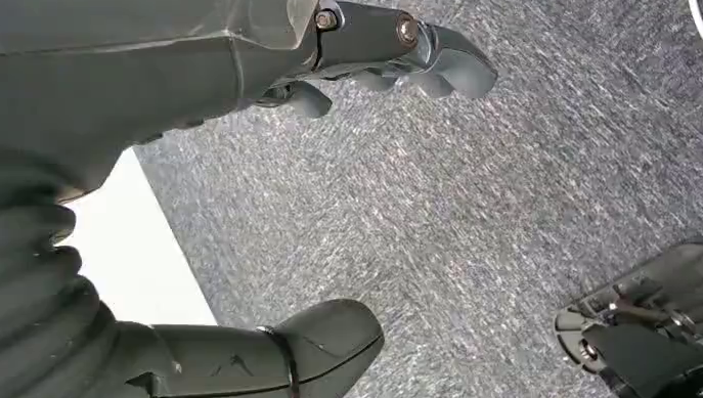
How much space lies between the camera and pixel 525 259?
0.626 m

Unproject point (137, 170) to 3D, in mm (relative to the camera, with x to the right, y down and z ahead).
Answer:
(-675, -91, 1437)

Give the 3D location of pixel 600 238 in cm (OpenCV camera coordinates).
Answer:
(32.7, 5.3, 55.2)

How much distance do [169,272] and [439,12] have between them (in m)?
1.056

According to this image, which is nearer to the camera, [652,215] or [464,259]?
[652,215]

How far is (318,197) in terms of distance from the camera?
90.7 cm

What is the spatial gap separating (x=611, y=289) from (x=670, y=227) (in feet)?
0.335

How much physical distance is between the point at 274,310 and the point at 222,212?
0.960 feet

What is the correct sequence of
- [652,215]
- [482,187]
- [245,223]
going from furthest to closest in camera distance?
[245,223], [482,187], [652,215]

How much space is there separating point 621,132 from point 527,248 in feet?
0.660

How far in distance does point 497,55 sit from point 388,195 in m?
0.298

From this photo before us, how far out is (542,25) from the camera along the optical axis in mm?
574

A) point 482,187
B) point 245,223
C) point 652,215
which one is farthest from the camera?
point 245,223

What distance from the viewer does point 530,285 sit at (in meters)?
0.624

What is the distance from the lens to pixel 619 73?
51.6 centimetres

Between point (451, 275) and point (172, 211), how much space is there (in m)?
0.935

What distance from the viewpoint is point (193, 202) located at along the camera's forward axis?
1.244 meters

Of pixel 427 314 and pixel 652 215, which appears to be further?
pixel 427 314

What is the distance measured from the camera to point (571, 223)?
0.575m

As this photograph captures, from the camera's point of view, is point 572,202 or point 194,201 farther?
point 194,201

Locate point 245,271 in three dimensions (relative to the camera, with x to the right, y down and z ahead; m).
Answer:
(-0.264, 0.182, 1.117)

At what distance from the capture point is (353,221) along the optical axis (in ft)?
2.784

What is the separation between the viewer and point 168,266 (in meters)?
1.326
